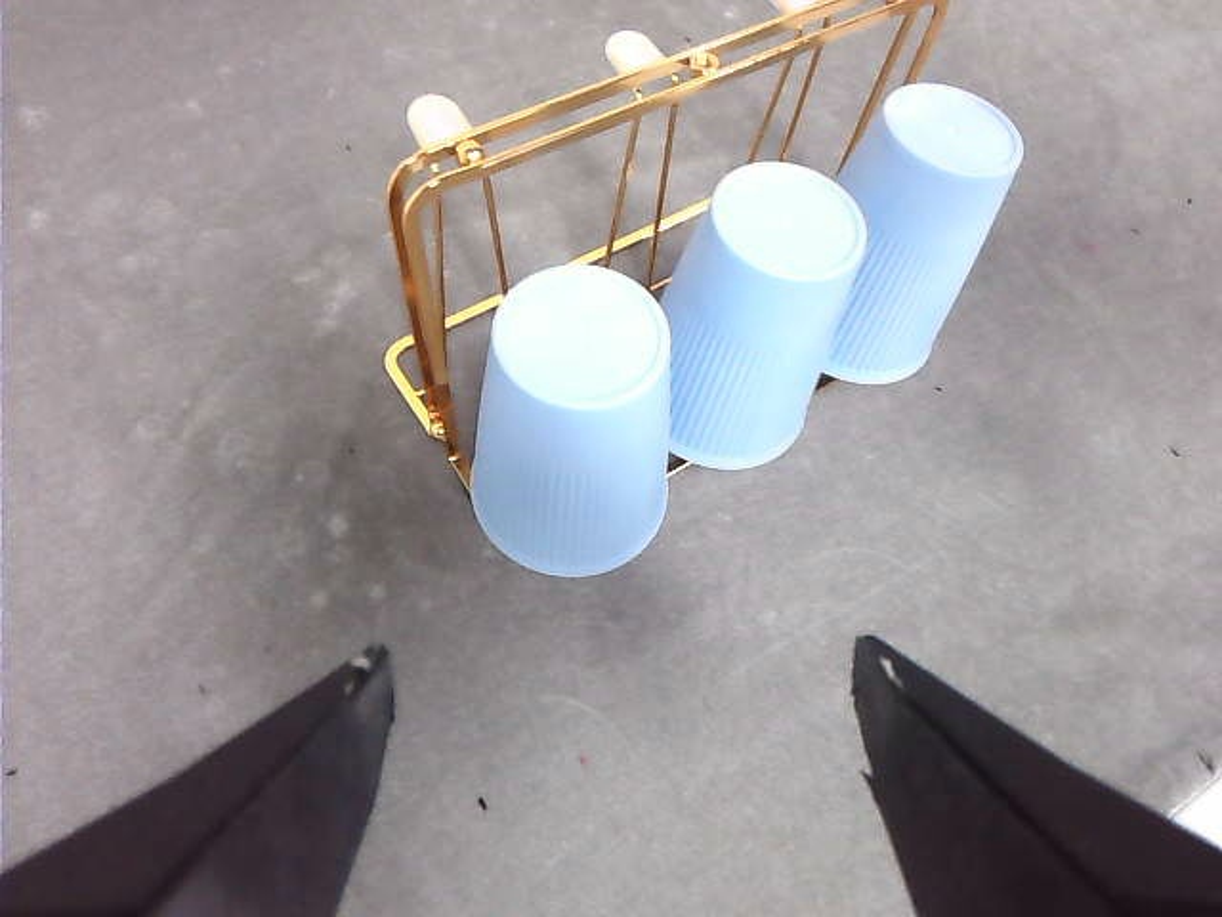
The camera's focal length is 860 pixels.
The cups at (569, 442): how wide?
6.0 centimeters

Work out how far the cupholder at (428, 289) is from the camera's viewpoint.
30.5 centimeters

Please estimate the real-world length of the cups at (569, 442), taking its longest visible dimension.
10.8 centimeters

Depth of the cups at (569, 442) from the viewer?
25.3 centimeters

